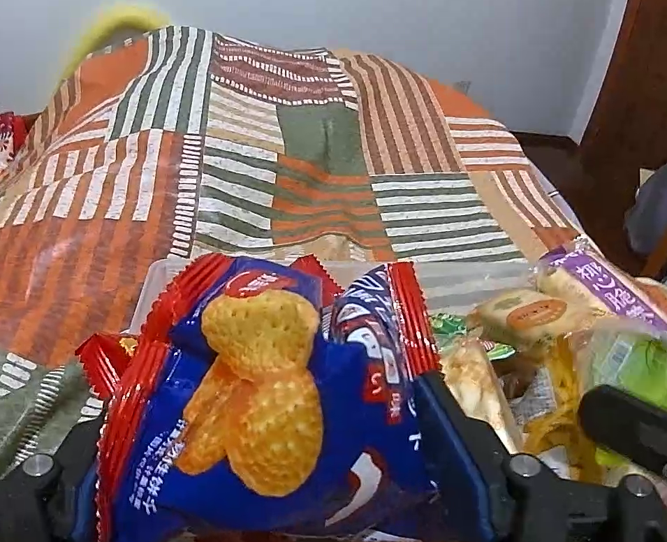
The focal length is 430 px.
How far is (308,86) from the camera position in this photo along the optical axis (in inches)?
20.93

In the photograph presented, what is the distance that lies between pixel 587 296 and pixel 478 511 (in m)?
0.158

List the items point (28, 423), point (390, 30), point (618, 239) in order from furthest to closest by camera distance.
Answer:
point (618, 239)
point (390, 30)
point (28, 423)

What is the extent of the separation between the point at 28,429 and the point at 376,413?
0.171 m

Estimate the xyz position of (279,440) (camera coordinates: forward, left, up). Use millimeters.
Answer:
(76, 10, -32)

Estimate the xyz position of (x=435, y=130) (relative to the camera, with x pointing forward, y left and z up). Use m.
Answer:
(0.532, -0.137, 0.182)

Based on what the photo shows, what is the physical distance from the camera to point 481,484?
7.2 centimetres

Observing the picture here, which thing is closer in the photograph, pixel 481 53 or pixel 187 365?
pixel 187 365

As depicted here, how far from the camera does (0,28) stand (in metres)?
0.857

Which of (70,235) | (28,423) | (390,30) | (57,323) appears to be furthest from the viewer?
(390,30)

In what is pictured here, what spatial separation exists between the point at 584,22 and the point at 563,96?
42.6 centimetres

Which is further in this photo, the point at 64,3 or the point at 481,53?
the point at 481,53

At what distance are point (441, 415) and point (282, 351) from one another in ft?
0.127

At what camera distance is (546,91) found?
1799 mm

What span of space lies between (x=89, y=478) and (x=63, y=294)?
24.3cm

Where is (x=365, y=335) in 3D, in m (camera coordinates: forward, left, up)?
(0.102, -0.008, -0.015)

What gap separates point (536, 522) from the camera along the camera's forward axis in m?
0.058

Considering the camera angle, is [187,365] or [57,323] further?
[57,323]

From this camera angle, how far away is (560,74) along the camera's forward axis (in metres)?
1.741

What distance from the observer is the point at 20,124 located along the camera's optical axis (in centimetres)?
60.4

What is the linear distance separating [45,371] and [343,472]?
17.2cm

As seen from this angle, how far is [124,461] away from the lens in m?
0.073

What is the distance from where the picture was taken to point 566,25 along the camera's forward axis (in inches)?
60.60
